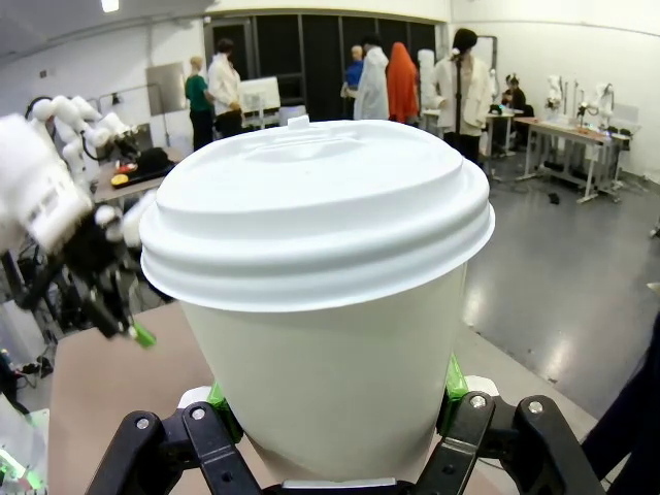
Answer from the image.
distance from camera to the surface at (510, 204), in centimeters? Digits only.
360
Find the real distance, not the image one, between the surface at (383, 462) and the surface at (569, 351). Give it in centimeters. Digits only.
211
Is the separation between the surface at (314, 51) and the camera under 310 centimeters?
no
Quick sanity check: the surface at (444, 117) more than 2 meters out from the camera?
yes
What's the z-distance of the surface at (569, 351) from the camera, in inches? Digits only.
67
